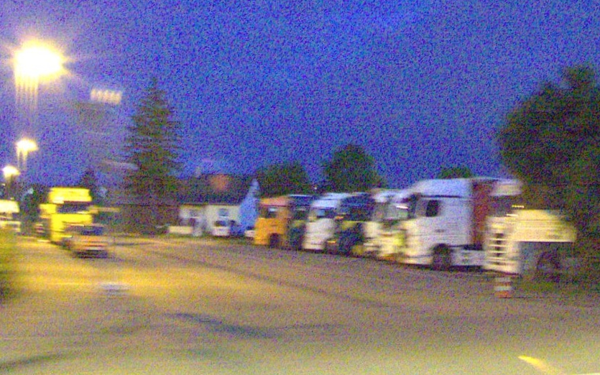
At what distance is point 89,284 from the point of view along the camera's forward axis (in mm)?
17708

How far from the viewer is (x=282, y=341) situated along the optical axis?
10.8 m

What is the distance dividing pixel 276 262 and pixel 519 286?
13994mm

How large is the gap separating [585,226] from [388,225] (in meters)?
15.0

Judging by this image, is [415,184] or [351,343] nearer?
[351,343]

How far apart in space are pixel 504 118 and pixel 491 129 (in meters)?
0.58

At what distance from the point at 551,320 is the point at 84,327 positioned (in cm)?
910

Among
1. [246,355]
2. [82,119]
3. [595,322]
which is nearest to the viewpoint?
[246,355]

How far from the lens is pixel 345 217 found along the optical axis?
41.9 m

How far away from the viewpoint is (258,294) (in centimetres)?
1779

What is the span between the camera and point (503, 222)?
26127 mm

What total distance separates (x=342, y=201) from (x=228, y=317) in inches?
1148

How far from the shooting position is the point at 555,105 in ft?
67.7

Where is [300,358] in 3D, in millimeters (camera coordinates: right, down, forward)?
(18, 2167, 9231)

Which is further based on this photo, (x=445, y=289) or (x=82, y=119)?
(x=445, y=289)

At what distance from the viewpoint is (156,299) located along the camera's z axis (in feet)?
52.2

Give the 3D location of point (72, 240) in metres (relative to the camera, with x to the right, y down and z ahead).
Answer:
(-11.17, 2.60, 36.59)

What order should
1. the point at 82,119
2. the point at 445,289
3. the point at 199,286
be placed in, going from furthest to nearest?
the point at 445,289 → the point at 199,286 → the point at 82,119

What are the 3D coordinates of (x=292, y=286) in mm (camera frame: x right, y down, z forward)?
(-192, 2716, 20019)

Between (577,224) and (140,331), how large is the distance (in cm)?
1378

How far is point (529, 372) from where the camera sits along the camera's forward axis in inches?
331

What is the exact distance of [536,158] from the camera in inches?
851

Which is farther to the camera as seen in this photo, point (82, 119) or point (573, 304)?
point (573, 304)
